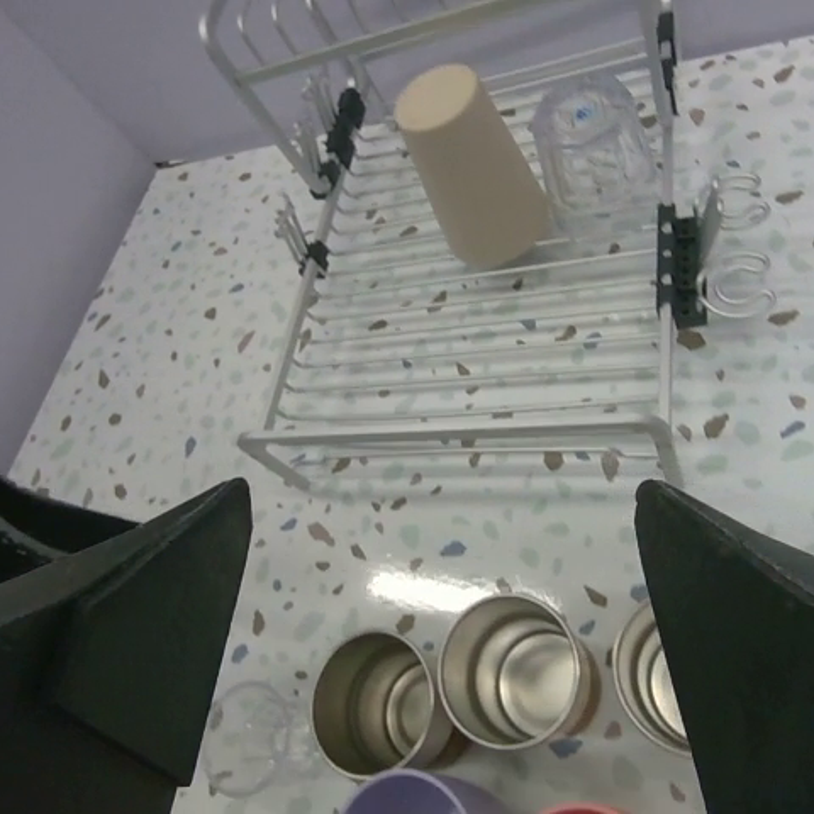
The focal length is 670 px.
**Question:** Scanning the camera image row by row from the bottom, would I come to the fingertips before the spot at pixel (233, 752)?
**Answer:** No.

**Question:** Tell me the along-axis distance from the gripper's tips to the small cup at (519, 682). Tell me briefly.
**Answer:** 57mm more.

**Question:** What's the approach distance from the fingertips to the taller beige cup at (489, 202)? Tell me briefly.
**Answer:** 344mm.

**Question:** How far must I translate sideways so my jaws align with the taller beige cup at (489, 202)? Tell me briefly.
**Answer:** About 31mm right.

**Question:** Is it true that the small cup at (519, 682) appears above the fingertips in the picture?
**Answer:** No.

